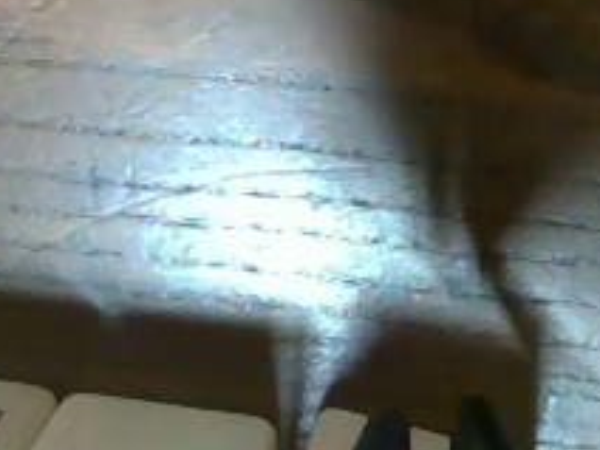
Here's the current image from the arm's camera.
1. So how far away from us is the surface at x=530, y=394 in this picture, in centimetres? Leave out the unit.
11.9
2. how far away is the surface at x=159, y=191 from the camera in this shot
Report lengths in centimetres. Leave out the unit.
11.6
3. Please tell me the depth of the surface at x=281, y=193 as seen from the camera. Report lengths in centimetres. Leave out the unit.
11.3
